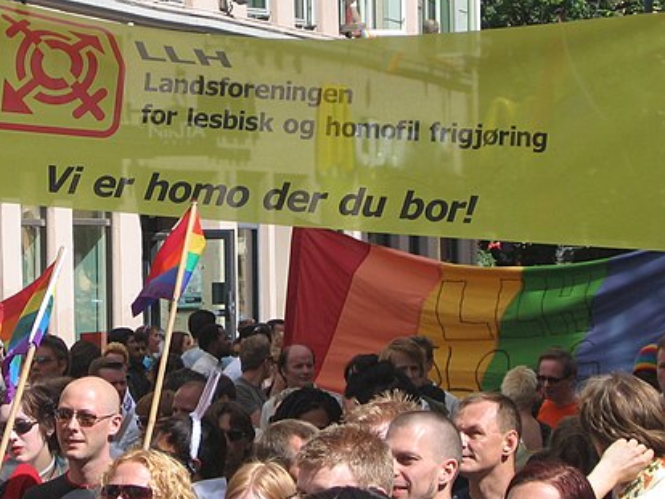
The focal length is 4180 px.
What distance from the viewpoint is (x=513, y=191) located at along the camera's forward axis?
1908 centimetres

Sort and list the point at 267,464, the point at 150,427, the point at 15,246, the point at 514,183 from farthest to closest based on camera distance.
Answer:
the point at 15,246, the point at 514,183, the point at 150,427, the point at 267,464

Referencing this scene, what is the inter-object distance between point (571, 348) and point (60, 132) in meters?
3.18

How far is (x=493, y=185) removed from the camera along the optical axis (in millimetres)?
19246

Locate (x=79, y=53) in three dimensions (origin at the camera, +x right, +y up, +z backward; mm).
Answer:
(-1216, 942, -20068)

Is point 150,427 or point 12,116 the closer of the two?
point 150,427

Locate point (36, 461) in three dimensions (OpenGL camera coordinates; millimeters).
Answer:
(-1089, -779, -15367)

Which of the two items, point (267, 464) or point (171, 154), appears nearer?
point (267, 464)

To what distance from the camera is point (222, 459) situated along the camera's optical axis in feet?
53.1

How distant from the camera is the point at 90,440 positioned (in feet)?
44.2

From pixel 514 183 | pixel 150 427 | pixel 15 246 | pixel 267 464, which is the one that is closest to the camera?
pixel 267 464

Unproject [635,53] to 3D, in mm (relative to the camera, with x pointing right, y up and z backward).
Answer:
(1350, 874, -18668)

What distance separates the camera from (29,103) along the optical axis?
19.6m

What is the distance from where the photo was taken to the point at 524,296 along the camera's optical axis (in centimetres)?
2183

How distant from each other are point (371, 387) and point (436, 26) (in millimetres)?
43313

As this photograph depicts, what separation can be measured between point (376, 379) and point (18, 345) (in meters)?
1.57

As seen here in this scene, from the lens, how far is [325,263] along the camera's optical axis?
76.8 feet

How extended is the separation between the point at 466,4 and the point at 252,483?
169ft

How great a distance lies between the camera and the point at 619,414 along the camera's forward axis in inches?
524

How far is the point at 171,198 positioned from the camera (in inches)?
781

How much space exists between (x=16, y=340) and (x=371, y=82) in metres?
2.98

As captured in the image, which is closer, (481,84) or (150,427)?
(150,427)

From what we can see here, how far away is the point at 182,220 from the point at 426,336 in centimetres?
316
